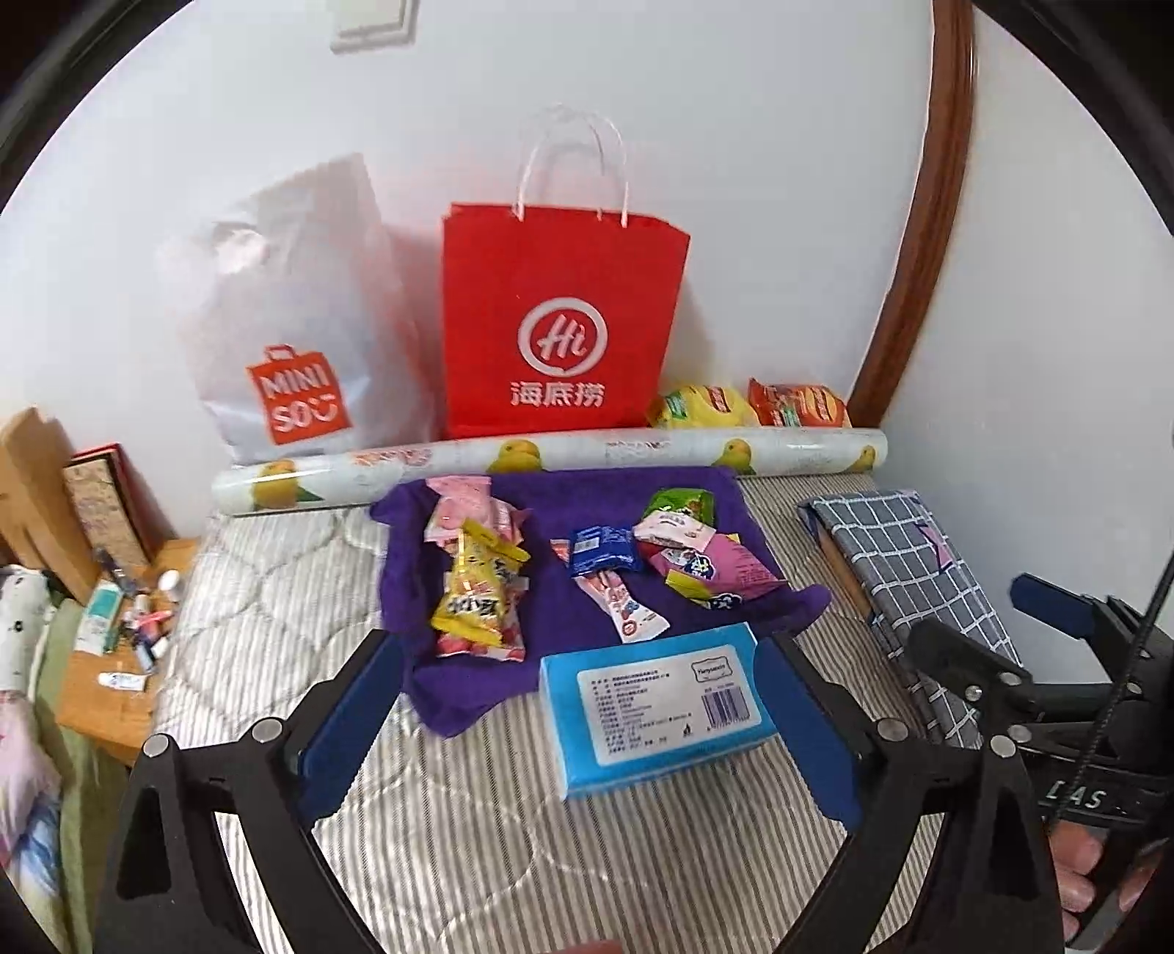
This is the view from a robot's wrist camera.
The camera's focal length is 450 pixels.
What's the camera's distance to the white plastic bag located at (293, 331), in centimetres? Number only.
30.5

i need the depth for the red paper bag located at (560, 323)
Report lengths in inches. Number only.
15.7

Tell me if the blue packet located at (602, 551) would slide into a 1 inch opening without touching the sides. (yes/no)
No.

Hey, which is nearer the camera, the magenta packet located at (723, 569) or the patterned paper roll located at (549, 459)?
magenta packet

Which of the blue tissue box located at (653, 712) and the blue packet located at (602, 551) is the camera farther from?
blue packet

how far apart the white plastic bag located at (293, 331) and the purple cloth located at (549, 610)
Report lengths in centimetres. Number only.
32.8

